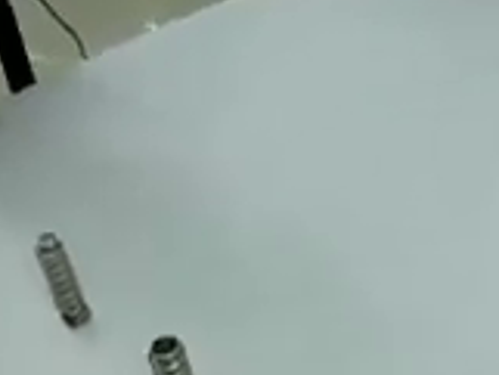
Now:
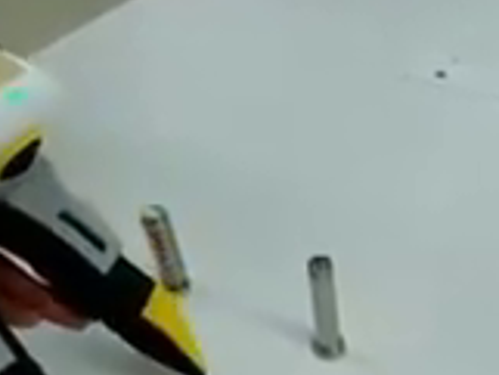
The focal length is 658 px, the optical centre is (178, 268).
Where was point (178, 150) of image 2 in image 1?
[234, 210]
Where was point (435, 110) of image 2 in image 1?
out of view
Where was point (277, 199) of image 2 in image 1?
[336, 310]
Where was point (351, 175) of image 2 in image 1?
[436, 292]
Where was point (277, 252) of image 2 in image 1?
out of view
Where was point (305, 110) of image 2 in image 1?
[397, 182]
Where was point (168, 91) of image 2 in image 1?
[243, 125]
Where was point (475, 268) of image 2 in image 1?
out of view
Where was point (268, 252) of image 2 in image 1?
out of view
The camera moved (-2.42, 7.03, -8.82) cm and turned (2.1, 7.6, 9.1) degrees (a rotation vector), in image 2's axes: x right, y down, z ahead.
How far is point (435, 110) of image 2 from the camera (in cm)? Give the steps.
Match in image 1: out of view, so can't triangulate
Depth ≈ 47.6 cm
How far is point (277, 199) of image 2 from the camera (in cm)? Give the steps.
Match in image 1: (336, 310)
Lens distortion: small
Corrected for the turn = (336, 310) rotated by (-2.1, -7.6, -9.1) degrees = (253, 315)
Parallax in y = 315 - 199 = 116 px
Pixels from centre = 315 - 268 = 47 px
Depth = (focal length * move down - pixels from centre * move ahead) / parallax = (658 * 7.03 - 47 * (-8.82)) / 116 = (4625.74 - (-414.54)) / 116 = 5040.28 / 116 = 43.5 cm
